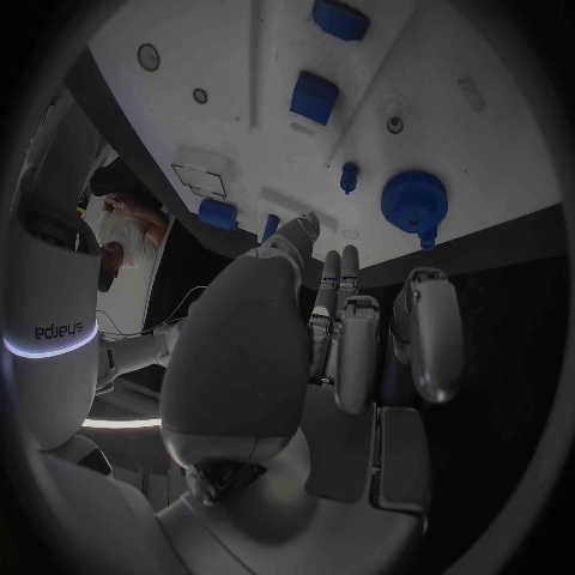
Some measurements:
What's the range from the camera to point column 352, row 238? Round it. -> About 22cm.
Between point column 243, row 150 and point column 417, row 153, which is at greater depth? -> Point column 243, row 150.
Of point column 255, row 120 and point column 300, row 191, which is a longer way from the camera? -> Point column 300, row 191.
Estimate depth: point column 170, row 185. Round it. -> About 23cm.
